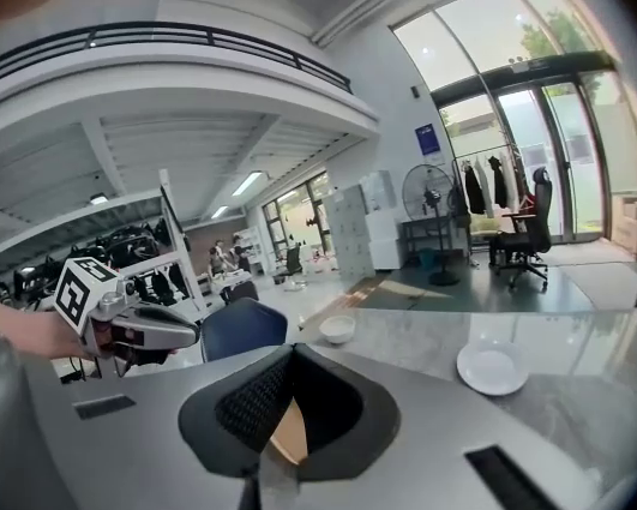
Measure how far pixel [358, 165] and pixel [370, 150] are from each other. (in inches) The distance is about 14.2 inches.
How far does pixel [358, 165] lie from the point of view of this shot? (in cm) 335.7 centimetres or so.
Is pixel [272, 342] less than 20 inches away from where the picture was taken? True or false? false
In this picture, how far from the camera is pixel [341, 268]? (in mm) Estimated at 3828 millimetres.
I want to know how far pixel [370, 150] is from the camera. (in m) It's about 3.114 metres away.
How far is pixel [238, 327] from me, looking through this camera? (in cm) That's 76.1 centimetres.
